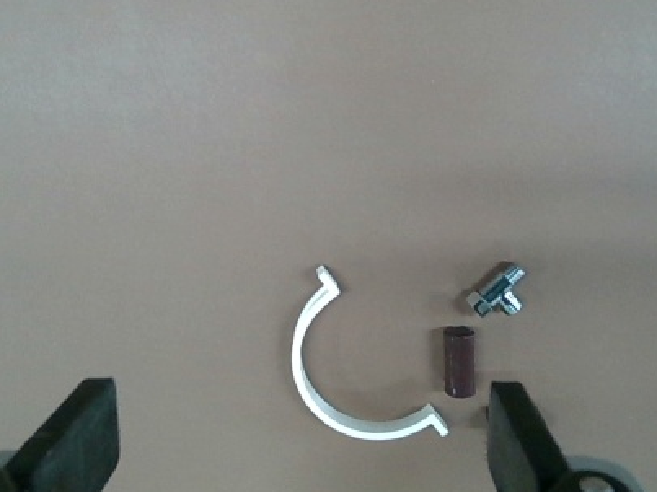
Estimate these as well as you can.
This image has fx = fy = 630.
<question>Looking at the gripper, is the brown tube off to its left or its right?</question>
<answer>right</answer>
